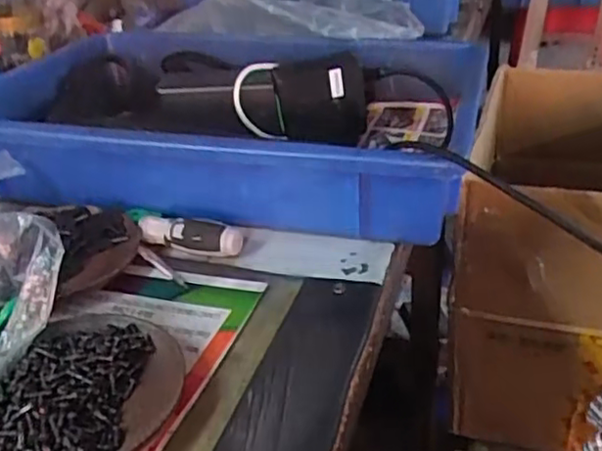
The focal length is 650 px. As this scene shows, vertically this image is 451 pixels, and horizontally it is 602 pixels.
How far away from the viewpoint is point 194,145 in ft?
1.509

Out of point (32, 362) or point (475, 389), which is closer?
point (32, 362)

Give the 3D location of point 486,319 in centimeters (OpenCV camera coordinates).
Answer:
(20.1, 10.2, 70.3)

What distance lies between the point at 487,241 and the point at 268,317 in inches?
13.40

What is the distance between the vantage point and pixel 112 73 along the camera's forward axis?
0.796 m

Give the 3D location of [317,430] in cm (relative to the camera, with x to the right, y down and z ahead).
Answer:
(0.8, 9.7, 31.2)

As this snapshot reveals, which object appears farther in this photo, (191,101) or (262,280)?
(191,101)

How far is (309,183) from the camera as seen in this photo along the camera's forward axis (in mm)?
447

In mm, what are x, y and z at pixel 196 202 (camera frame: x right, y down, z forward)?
(-80, -17, 506)

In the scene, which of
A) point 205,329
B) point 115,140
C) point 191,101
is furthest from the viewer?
point 191,101

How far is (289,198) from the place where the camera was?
1.533 ft

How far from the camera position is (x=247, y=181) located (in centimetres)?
46.8

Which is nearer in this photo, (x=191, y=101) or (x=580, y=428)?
(x=191, y=101)

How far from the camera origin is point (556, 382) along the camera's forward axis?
0.716m

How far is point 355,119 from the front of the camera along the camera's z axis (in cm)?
61.0

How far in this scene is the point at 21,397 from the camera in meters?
0.315

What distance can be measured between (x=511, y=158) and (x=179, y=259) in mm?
694

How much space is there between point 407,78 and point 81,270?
0.353 metres

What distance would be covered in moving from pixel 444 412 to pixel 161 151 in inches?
33.11

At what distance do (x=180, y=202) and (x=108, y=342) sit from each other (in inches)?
7.09

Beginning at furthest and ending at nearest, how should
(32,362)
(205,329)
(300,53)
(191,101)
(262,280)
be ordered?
(300,53) → (191,101) → (262,280) → (205,329) → (32,362)

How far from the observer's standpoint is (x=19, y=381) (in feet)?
1.061

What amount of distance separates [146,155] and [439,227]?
21.7 cm
